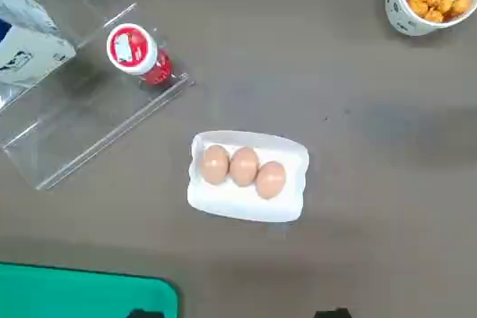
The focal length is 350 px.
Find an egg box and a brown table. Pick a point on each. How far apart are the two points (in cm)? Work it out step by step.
Egg box: pixel (247, 178), depth ~ 51.0 cm
Brown table: pixel (395, 240), depth ~ 55.8 cm
Offset in the image plane ~ 25.5 cm
Depth offset = 55.8 - 51.0 = 4.8 cm
Total distance = sqrt(offset in the image plane**2 + depth offset**2) = sqrt(25.5**2 + 4.8**2) = 25.9 cm
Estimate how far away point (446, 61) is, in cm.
51.4
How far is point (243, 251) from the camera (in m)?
0.558
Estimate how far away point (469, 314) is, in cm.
57.9
